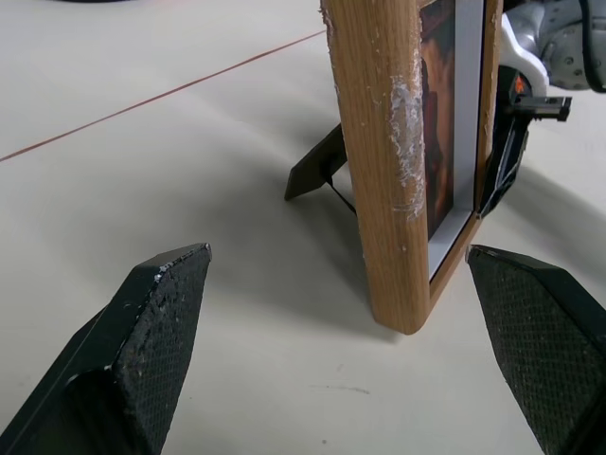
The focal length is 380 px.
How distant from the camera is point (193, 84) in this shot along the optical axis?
31.0 cm

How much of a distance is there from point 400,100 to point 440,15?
0.084 meters

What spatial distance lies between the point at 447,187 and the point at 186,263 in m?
0.178

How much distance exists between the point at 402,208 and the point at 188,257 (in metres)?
0.088

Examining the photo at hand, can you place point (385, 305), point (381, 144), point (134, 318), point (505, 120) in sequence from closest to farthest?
1. point (134, 318)
2. point (381, 144)
3. point (385, 305)
4. point (505, 120)

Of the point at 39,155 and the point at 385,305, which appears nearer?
the point at 385,305

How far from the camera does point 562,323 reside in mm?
64

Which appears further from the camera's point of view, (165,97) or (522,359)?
(165,97)

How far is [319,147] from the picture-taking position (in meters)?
0.217

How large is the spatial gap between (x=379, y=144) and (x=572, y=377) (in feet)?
0.293

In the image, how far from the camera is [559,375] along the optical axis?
0.065 m

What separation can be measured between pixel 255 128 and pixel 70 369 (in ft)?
0.813

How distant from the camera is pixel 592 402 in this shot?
0.199ft

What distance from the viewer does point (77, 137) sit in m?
0.249

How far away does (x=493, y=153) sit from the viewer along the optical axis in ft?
0.746

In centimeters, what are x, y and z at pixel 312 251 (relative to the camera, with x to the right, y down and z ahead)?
(0.6, 1.3, 21.7)

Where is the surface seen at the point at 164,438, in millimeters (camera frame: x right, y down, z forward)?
(-27, 40, 71)

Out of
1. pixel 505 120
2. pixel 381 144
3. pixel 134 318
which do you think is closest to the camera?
pixel 134 318

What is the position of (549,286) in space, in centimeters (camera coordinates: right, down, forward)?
(4.6, 1.1, 6.9)

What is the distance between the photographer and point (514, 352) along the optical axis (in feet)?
0.263

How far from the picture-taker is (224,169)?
0.249m

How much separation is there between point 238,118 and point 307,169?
0.099 metres

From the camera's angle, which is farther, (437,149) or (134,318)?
(437,149)
